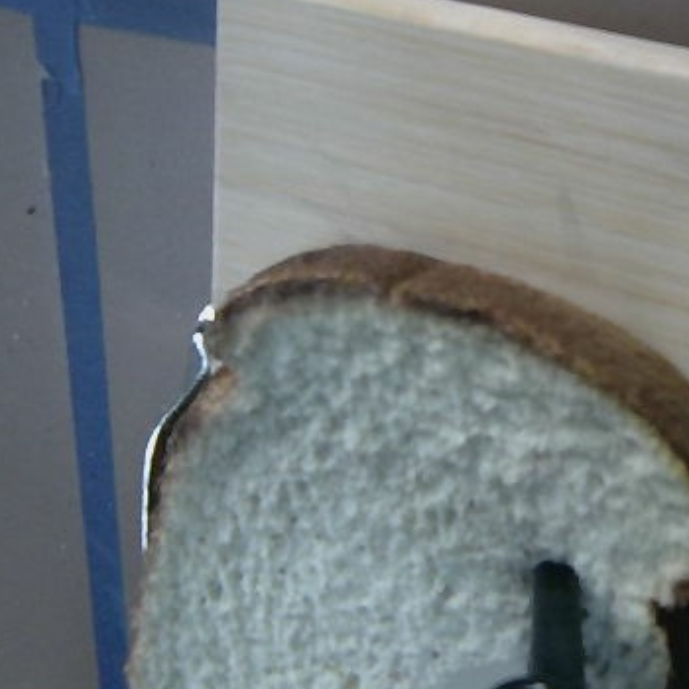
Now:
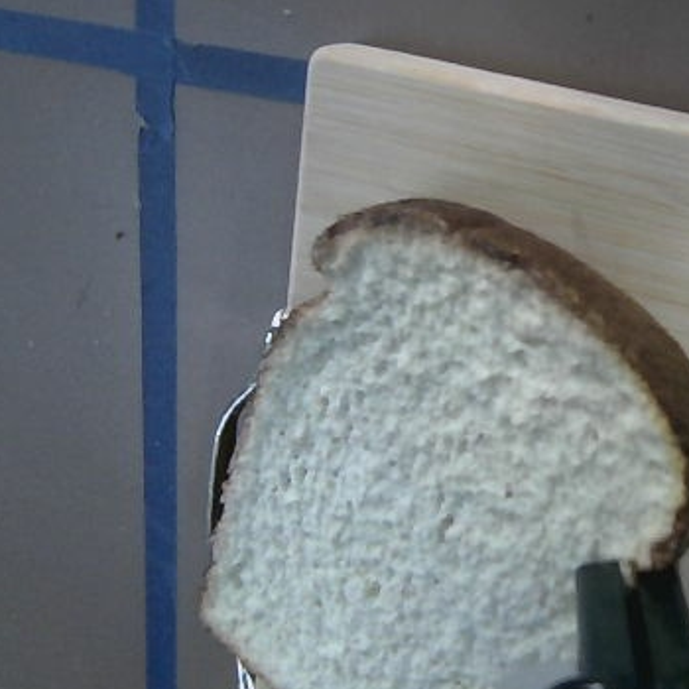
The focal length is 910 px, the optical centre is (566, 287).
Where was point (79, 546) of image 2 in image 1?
[20, 563]
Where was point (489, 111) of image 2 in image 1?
[447, 52]
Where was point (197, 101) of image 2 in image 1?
[106, 45]
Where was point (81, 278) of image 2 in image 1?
out of view
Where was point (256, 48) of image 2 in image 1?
out of view
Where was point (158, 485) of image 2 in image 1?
[97, 501]
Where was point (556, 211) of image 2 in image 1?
[537, 187]
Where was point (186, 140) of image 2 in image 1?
[95, 95]
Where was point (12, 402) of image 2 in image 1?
out of view
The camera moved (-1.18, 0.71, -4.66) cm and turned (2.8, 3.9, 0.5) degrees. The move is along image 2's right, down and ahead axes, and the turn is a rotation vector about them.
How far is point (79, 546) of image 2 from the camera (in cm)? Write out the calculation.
Same point in image 1: (20, 563)
Lens distortion: small
With the camera's turn undone = (20, 563) rotated by (-2.8, -3.9, -0.5) degrees = (-75, 632)
Parallax in x = -75 - 79 = -154 px
Pixels from centre = -75 - 566 = -641 px
Depth = (focal length · move right - pixels from centre · move ahead) / parallax = (910 · (-1.18) - (-641) · (-4.66)) / (-154) = (-1073.8 - 2987.06) / (-154) = -4060.86 / (-154) = 26.4 cm
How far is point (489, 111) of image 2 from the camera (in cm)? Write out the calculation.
Same point in image 1: (447, 52)
Lens distortion: small
With the camera's turn undone = (447, 52) rotated by (-2.8, -3.9, -0.5) degrees = (383, 98)
Parallax in x = 383 - 489 = -106 px
Pixels from centre = 383 - 566 = -183 px
Depth = (focal length · move right - pixels from centre · move ahead) / parallax = (910 · (-1.18) - (-183) · (-4.66)) / (-106) = (-1073.8 - 852.78) / (-106) = -1926.58 / (-106) = 18.2 cm
